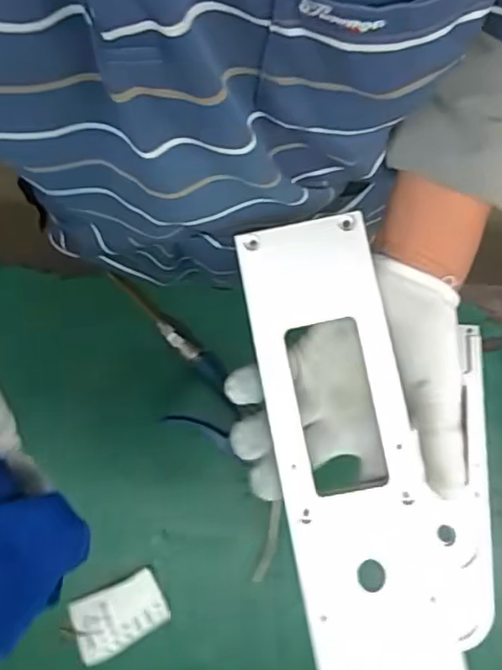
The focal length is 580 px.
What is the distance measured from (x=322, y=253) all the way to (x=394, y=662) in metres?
0.236

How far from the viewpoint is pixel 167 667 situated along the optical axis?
0.576 m

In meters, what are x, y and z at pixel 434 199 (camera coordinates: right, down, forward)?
(0.115, -0.085, 0.353)

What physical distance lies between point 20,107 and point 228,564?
46.5 centimetres

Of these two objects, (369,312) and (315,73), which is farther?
(369,312)

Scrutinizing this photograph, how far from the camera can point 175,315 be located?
62.3 centimetres

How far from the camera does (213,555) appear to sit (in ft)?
1.960

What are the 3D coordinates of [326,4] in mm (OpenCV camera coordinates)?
(29, -124, 204)

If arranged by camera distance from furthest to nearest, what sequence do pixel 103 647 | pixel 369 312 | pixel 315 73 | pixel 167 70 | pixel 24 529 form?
pixel 103 647
pixel 369 312
pixel 24 529
pixel 315 73
pixel 167 70

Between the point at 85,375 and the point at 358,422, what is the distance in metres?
0.403

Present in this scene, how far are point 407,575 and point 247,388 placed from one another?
0.140 m

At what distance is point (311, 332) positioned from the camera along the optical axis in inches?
15.41

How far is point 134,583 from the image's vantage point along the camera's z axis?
0.581 meters

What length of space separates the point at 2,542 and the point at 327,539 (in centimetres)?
17.6

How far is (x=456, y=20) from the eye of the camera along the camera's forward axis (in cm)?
23.2

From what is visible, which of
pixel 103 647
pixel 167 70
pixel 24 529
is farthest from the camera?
pixel 103 647

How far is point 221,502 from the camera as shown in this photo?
2.018 feet

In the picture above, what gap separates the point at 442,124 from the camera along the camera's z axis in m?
0.335

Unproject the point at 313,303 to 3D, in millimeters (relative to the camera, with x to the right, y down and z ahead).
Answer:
(39, -21, 357)

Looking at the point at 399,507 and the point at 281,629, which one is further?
the point at 281,629

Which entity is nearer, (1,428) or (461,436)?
(461,436)

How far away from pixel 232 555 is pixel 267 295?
33.6 cm

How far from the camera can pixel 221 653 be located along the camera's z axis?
58.0 centimetres
